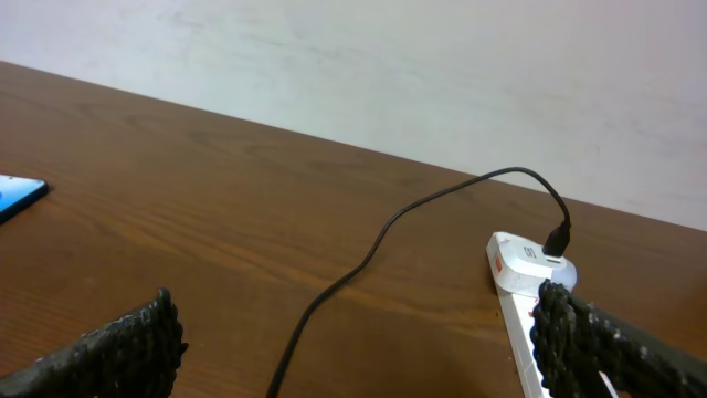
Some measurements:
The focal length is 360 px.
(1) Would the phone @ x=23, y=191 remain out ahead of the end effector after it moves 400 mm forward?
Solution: Nope
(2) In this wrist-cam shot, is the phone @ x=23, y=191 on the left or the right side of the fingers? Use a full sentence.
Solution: Measured against the claw, the phone @ x=23, y=191 lies left.
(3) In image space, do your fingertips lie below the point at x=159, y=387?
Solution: Nope.
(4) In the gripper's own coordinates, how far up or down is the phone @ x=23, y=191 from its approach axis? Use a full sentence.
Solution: Go 74 mm down.
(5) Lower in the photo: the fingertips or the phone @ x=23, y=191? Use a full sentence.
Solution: The fingertips are lower in the photo.
